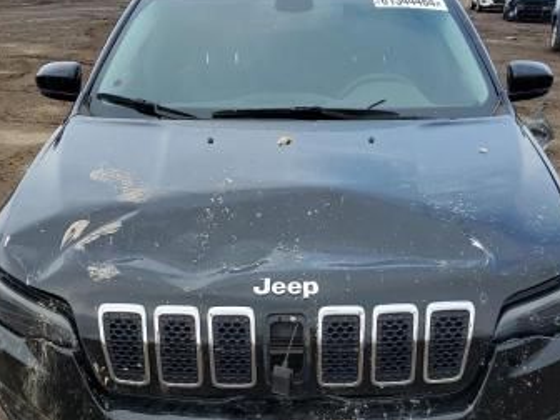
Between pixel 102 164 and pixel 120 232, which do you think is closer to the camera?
pixel 120 232

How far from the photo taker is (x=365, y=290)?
2.40 metres

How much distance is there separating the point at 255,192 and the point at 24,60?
44.7 feet

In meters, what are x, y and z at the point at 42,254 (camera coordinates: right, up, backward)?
(-0.70, -0.13, -2.63)

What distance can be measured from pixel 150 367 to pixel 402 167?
45.4 inches

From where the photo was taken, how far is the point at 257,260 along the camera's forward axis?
249 cm

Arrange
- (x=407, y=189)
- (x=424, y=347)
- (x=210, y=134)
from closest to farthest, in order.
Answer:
(x=424, y=347) < (x=407, y=189) < (x=210, y=134)

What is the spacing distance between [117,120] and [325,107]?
0.85 meters

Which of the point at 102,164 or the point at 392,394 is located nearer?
the point at 392,394

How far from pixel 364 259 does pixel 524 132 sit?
55.3 inches

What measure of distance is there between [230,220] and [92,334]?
21.0 inches

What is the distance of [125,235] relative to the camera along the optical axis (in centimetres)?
262

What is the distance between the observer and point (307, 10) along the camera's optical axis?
4242 mm

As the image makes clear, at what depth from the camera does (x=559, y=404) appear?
8.30ft

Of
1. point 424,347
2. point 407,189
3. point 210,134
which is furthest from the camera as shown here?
point 210,134

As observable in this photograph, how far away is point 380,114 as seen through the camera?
3.65 meters

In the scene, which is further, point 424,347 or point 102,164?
point 102,164

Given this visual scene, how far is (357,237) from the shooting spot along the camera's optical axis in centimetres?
257

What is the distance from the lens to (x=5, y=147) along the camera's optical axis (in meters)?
9.13

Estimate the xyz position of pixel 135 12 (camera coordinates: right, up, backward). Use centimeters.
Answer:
(-70, 96, -436)

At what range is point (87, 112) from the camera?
148 inches

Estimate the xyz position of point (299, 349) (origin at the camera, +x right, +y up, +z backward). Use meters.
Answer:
(0.05, -0.38, -2.40)

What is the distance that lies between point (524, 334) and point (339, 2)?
2310 millimetres
